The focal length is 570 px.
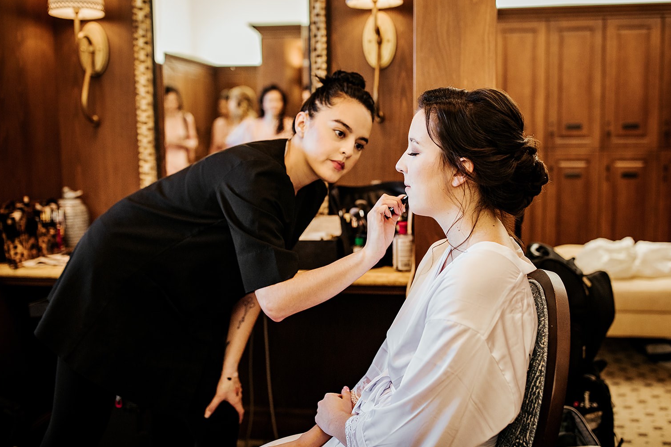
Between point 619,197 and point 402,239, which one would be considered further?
point 619,197

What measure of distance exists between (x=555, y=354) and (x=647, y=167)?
4.55 metres

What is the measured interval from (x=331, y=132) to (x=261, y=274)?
1.39 feet

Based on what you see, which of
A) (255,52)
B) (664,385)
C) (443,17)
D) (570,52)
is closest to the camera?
(443,17)

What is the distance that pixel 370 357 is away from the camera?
2.33 meters

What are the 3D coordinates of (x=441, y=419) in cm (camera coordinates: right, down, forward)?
(18, 33, 94)

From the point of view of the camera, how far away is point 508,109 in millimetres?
1081

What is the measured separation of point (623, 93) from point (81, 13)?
4237mm

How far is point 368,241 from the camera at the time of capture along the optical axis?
4.28 ft

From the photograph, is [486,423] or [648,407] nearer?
[486,423]

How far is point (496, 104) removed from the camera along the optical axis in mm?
1069

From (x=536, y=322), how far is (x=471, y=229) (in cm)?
23

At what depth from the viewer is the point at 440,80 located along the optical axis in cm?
177

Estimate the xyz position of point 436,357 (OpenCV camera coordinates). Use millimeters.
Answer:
(168, 223, 944)

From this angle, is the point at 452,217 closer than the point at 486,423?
No

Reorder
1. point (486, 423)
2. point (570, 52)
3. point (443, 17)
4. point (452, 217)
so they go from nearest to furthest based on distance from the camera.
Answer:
point (486, 423) < point (452, 217) < point (443, 17) < point (570, 52)

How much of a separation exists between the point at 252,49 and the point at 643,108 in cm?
374

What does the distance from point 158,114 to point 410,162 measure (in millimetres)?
1787

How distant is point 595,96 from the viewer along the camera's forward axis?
482cm

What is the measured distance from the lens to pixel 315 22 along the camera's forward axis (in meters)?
2.44

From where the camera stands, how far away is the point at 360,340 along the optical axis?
7.64 ft

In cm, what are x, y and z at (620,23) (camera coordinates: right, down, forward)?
(234, -165, 470)

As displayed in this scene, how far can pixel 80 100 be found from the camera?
263 cm
